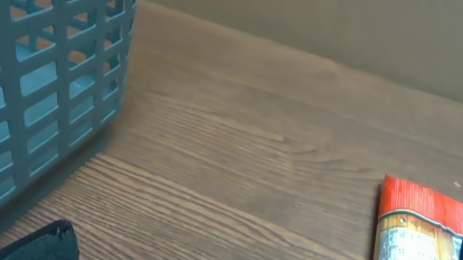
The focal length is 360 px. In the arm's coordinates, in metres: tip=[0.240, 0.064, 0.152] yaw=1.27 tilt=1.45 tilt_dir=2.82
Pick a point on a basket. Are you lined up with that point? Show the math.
Basket: at (5, 44)
Spot straight below the gripper: below the image
Offset right in the image ≈ -0.127 m
Offset up in the image ≈ 0.105 m
Image right, in the arm's axes = (cos(yaw), sin(yaw)) = (cos(1.27), sin(1.27)) = (0.296, 0.955)
Image up, in the arm's axes = (-sin(yaw), cos(yaw)) = (-0.955, 0.296)
Move = offset right × image right + offset up × image up = -0.127 × (0.296, 0.955) + 0.105 × (-0.955, 0.296) = (-0.138, -0.090) m
Target = tip + move = (0.240, 0.064) + (-0.138, -0.090) = (0.102, -0.026) m
Length of the move = √((-0.138)² + (-0.090)²) = 0.165 m
Lined up (within 0.02 m)? 0.165 ≥ 0.02, so no
